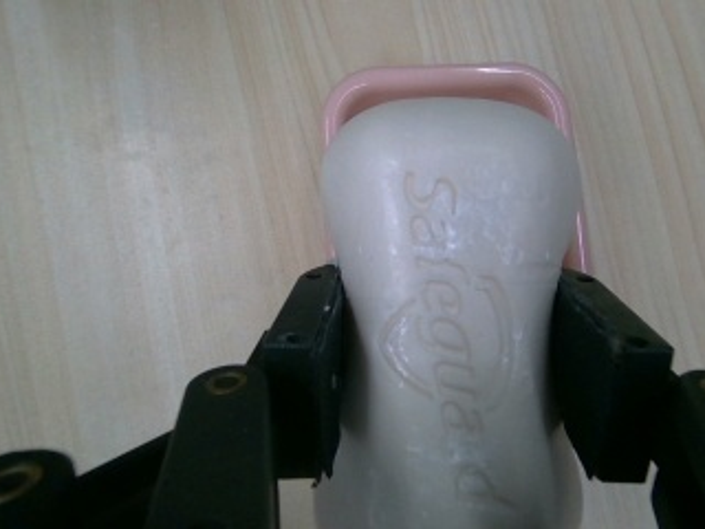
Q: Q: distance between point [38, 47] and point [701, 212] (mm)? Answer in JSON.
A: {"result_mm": 274}
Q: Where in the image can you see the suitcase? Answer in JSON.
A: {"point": null}
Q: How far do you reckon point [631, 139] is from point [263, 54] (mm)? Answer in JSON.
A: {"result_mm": 155}
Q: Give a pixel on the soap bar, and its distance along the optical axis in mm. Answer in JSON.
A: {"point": [448, 320], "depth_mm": 72}
